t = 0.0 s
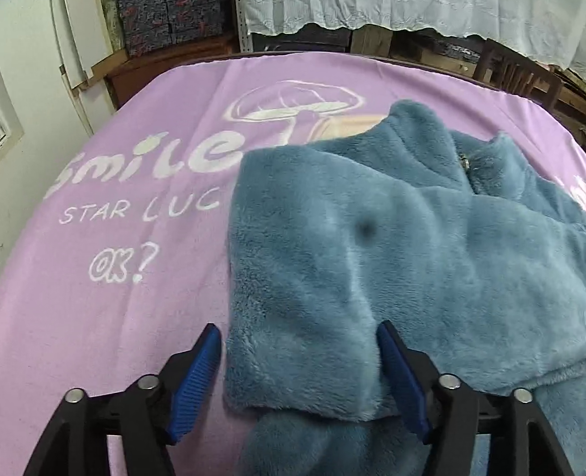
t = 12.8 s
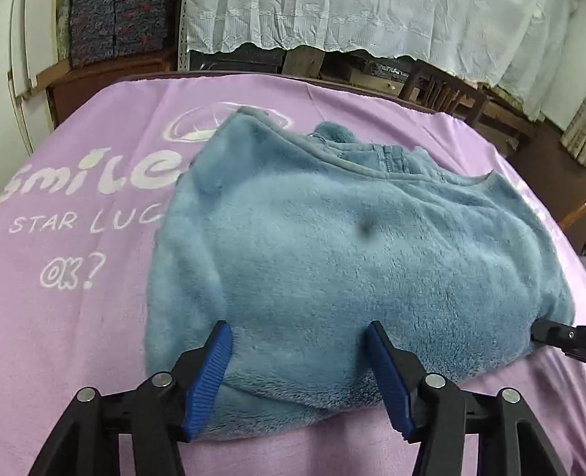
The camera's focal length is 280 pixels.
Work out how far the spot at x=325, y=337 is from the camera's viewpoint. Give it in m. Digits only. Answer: 0.119
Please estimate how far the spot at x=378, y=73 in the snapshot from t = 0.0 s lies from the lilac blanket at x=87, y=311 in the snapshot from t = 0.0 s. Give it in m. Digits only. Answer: 0.455
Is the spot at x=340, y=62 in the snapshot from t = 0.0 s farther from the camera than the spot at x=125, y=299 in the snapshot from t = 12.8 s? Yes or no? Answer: yes
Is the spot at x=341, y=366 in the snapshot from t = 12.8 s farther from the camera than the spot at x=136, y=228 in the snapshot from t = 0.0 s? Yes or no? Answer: no
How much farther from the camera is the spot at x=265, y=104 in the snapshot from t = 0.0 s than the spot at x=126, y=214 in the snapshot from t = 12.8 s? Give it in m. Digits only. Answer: 0.099
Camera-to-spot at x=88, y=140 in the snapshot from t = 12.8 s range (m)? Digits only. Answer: 0.257
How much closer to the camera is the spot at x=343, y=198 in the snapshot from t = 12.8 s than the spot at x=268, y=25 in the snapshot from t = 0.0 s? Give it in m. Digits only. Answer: 0.603
